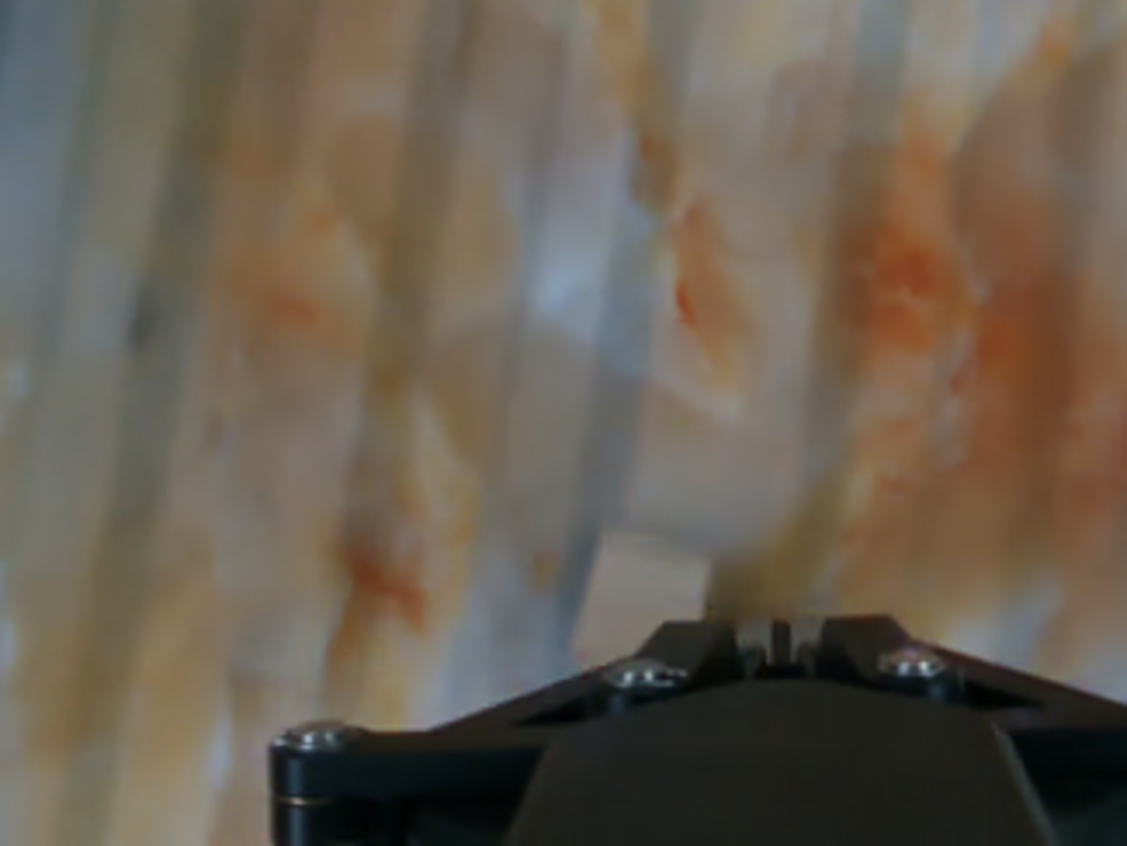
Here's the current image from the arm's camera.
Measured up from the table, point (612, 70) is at 0 millimetres.
